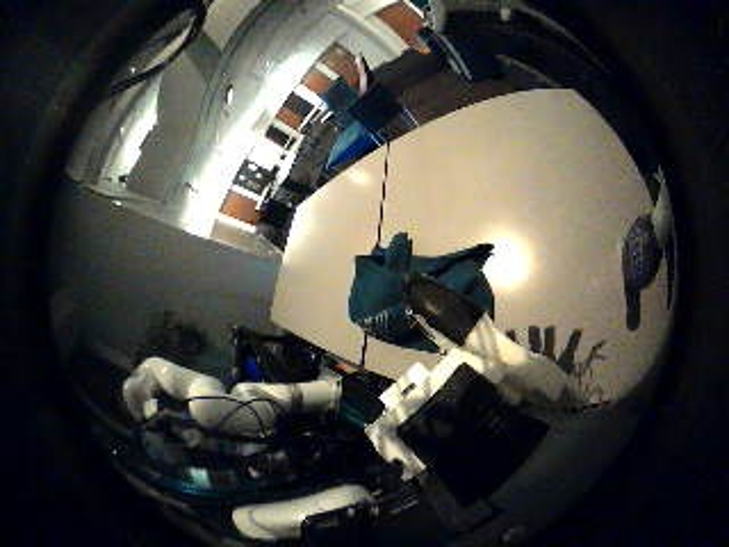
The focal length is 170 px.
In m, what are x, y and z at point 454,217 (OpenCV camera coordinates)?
(0.210, -0.118, 0.361)

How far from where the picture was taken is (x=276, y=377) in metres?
0.585

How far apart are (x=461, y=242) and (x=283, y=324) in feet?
2.798

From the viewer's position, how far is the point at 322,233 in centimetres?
78.3

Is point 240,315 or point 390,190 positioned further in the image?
point 240,315

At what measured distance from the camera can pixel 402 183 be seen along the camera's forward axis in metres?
0.514

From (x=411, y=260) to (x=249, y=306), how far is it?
2.167 metres

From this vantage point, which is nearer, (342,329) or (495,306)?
(495,306)

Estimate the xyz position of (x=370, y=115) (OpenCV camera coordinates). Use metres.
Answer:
(0.063, -1.390, 1.225)

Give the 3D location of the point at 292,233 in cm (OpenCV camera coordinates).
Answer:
(-47.6, -23.8, 110.3)

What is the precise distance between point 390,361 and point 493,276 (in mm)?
282

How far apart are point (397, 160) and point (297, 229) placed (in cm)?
75.7

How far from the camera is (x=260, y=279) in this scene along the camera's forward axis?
1910 millimetres

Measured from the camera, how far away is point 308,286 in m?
0.729

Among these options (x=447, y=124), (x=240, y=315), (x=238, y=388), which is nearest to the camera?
(x=238, y=388)

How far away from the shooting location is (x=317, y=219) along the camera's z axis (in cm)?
87.0

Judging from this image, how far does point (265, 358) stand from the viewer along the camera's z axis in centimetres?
72.4

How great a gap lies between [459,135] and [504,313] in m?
0.510

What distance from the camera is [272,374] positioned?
1.934ft

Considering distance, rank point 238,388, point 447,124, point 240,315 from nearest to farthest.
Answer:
point 238,388 < point 447,124 < point 240,315

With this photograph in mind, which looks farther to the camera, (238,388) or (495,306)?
(238,388)

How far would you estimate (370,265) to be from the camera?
0.344 metres

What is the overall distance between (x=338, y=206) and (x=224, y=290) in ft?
5.960
